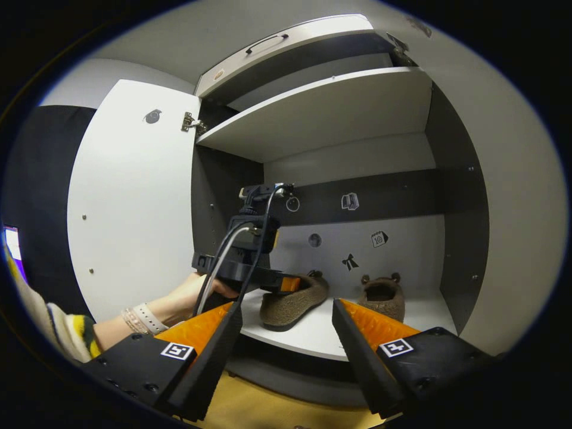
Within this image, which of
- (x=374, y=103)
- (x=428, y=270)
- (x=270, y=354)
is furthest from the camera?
(x=270, y=354)

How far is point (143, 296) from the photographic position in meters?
0.23

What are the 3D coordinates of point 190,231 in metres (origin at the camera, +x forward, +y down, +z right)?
(0.360, 0.039, -0.200)

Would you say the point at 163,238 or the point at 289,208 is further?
the point at 289,208

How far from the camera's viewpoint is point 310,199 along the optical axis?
519 mm

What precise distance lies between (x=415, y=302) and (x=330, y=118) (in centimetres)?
48.7

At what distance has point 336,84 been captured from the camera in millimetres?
228

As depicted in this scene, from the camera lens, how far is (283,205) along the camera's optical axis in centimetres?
56.3

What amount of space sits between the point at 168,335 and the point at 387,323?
135 millimetres

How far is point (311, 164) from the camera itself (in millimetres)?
518

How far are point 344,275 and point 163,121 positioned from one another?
2.005 ft

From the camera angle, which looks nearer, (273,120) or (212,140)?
(273,120)

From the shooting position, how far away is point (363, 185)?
44.1cm

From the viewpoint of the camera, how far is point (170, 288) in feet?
0.95

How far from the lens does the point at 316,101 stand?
28.1cm

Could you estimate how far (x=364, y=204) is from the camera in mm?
439

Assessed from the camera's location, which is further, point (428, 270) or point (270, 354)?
point (270, 354)

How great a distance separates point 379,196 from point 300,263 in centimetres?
30.0

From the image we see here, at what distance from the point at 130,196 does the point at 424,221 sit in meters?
0.61

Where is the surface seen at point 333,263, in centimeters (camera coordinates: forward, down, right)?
(47.9, 14.8, 12.6)

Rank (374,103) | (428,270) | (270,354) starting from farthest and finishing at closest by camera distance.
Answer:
(270,354) > (428,270) > (374,103)

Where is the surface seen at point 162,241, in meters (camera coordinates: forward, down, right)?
(0.298, 0.056, -0.231)

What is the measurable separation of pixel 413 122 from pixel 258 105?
0.34 meters
